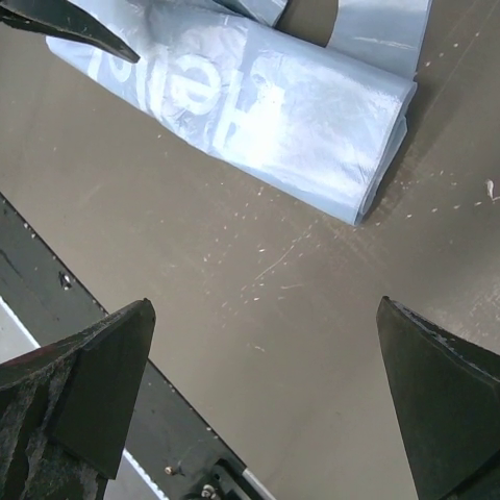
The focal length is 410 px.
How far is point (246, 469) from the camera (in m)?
0.374
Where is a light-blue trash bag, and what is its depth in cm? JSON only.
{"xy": [308, 119], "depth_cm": 26.6}
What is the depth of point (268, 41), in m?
0.259
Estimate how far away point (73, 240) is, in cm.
42.6
